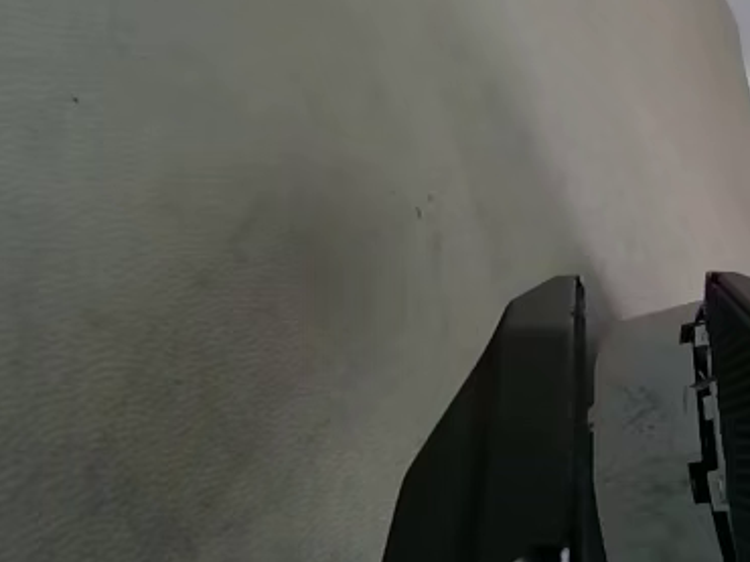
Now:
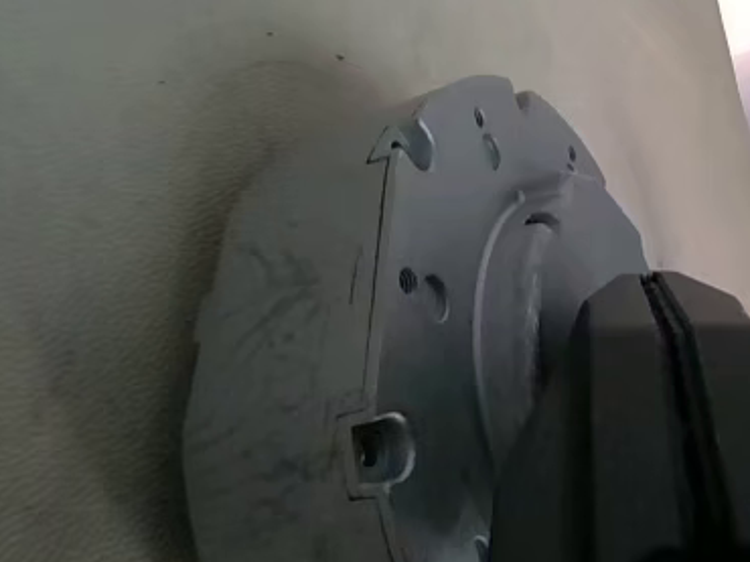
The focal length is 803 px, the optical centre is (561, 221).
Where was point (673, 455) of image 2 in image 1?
on the gripper
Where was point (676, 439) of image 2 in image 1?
on the gripper
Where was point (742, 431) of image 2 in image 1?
on the gripper
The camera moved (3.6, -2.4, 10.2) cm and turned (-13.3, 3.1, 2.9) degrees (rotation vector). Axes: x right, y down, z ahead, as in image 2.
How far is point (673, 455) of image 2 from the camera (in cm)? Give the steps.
Same point in image 1: it moves with the camera, so can't triangulate
Depth by eye ≈ 6.3 cm
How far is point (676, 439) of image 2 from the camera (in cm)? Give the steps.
Same point in image 1: it moves with the camera, so can't triangulate
Depth by eye ≈ 6.4 cm
